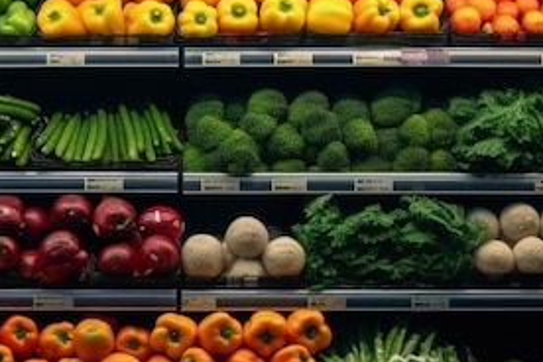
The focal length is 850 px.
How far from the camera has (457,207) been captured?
359 centimetres

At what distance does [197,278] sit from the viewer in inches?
137

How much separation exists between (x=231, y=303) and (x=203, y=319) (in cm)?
22

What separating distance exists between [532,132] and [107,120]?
176 cm

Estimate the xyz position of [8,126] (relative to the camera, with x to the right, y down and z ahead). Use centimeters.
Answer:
(-112, -23, 352)

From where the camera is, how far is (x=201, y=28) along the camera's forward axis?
3.48 metres

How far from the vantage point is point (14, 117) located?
359 centimetres

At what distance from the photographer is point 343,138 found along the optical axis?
3.66 meters

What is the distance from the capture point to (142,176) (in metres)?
3.42

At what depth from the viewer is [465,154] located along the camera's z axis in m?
3.57

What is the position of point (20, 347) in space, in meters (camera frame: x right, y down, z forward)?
(-1.01, 0.67, 3.29)

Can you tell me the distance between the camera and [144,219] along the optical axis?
350cm

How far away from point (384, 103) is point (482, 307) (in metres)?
0.95

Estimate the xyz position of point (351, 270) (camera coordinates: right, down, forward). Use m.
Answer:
(0.32, 0.37, 3.54)

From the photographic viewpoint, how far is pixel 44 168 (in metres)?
3.43

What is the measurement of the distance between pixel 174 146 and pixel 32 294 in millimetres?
849

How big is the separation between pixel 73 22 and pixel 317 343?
1.67 meters

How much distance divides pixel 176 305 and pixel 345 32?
4.37ft
